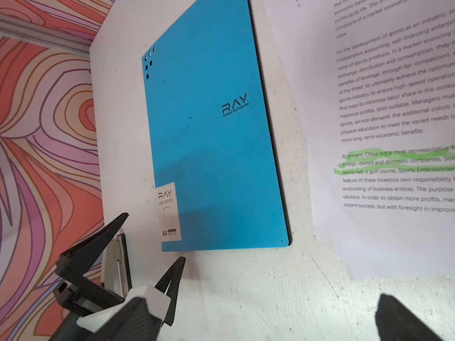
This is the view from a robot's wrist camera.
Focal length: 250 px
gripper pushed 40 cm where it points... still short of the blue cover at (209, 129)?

no

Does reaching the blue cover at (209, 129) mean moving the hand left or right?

left

